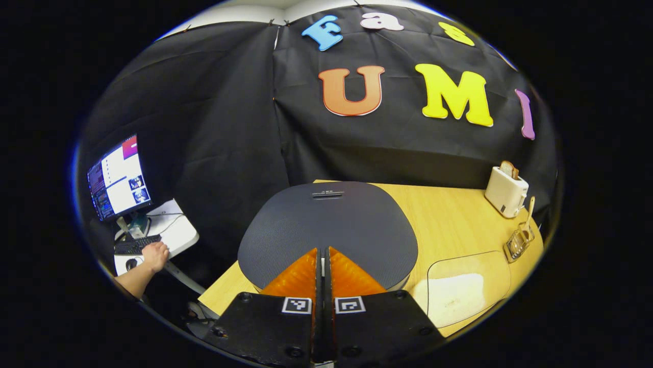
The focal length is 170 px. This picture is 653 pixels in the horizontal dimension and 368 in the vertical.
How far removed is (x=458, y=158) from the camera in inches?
19.06

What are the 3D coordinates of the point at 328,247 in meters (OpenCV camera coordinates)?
(0.003, 0.066, 0.143)

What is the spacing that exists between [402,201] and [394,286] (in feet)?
1.586

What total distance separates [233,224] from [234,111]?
665 mm

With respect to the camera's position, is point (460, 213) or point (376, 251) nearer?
point (376, 251)

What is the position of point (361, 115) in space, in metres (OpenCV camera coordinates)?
(0.151, -0.332, 0.605)

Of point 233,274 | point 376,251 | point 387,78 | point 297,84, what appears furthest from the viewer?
point 297,84

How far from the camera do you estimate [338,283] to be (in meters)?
0.088

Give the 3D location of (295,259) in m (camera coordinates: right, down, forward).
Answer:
(-0.027, 0.076, 0.131)

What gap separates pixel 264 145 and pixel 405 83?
2.405 ft

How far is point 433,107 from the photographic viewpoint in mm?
448

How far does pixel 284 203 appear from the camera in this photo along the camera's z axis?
224mm

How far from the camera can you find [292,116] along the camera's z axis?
28.61 inches

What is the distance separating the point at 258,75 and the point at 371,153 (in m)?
0.738

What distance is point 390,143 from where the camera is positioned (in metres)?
0.601

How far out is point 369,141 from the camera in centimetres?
63.5

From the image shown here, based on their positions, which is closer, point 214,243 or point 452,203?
point 452,203

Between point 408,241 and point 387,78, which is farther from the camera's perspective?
point 387,78

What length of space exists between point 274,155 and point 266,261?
76.7cm

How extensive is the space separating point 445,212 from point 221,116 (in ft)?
3.312

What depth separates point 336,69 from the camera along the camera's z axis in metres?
0.554

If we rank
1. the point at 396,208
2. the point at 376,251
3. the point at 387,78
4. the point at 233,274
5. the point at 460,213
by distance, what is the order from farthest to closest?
the point at 387,78 > the point at 460,213 > the point at 233,274 > the point at 396,208 > the point at 376,251

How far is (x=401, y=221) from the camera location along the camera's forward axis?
166mm
